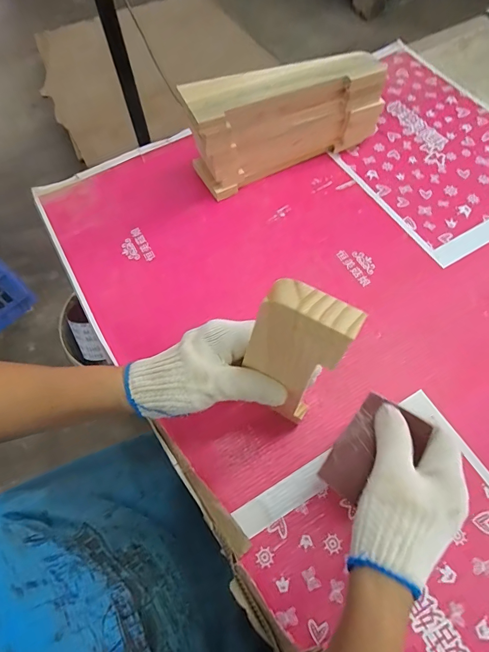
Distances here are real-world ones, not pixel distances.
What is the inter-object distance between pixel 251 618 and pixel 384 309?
13.35 inches

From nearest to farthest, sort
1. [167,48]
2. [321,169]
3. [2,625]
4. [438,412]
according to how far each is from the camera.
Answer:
1. [2,625]
2. [438,412]
3. [321,169]
4. [167,48]

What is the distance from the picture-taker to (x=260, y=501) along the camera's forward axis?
14.46 inches

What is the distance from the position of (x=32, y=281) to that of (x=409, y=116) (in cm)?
134.5

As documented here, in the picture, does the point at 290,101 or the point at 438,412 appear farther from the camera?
the point at 290,101

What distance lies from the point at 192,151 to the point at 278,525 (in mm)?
506

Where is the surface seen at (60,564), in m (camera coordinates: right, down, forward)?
(-0.124, 0.161, 0.255)

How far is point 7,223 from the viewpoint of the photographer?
1.51 meters

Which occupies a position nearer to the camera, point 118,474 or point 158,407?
point 158,407

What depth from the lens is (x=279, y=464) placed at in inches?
15.12

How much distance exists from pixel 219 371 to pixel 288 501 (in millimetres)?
164

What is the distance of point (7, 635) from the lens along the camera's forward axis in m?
0.18

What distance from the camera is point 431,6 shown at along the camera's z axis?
162.2cm

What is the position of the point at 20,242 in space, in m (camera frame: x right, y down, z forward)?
(-0.899, -0.336, 1.512)

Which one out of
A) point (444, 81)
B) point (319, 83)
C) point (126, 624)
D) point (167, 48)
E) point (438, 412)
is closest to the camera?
point (126, 624)

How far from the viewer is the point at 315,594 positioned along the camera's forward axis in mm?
335

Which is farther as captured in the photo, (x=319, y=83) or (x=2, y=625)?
(x=319, y=83)

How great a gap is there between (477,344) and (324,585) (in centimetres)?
30.1

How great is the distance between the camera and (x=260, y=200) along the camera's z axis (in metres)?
0.52

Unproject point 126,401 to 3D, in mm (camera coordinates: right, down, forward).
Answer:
(-98, 62, 311)

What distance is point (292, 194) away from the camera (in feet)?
1.72

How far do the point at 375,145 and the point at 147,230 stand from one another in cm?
35.4

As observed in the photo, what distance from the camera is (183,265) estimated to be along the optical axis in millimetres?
492
